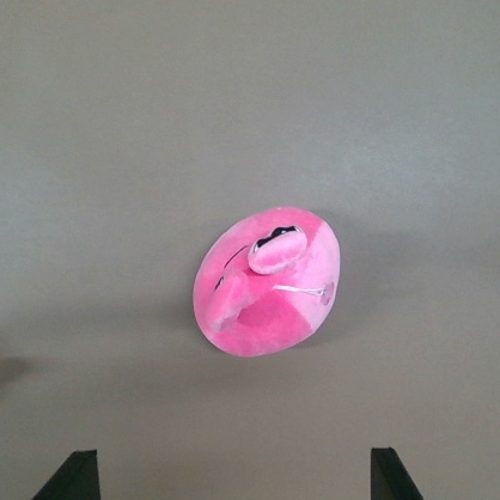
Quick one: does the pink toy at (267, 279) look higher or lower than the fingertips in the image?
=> Higher
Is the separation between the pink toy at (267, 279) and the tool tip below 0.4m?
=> Yes
